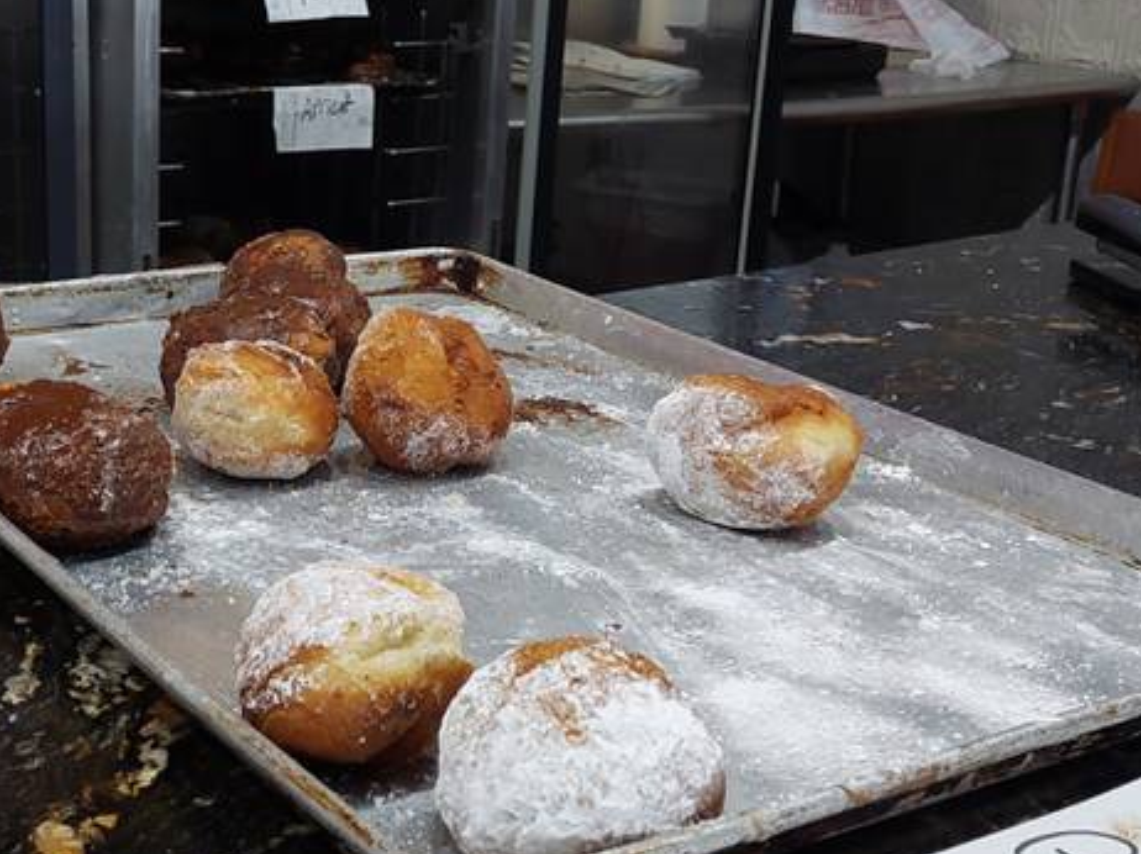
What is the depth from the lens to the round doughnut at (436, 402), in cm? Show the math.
Edges: (340, 395), (513, 395)
True span across the view ≈ 11.3 cm
Apparent span = 513 - 340 = 173 px
Focal length ≈ 1750 px
Depth = focal length · true span / apparent span = 1750 · 11.3 / 173 = 114.3 cm
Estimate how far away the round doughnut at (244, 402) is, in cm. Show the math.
Edges: (170, 410), (339, 410)
True span across the view ≈ 10.6 cm
Apparent span = 339 - 170 = 169 px
Depth = focal length · true span / apparent span = 1750 · 10.6 / 169 = 109.8 cm
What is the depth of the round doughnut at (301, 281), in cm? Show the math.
Edges: (237, 249), (366, 321)
True span across the view ≈ 11.4 cm
Apparent span = √((366 - 237)² + (321 - 249)²) = 148 px
Depth = focal length · true span / apparent span = 1750 · 11.4 / 148 = 134.8 cm
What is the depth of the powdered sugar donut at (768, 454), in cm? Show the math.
Edges: (648, 450), (862, 450)
True span across the view ≈ 13.4 cm
Apparent span = 862 - 648 = 214 px
Depth = focal length · true span / apparent span = 1750 · 13.4 / 214 = 109.6 cm
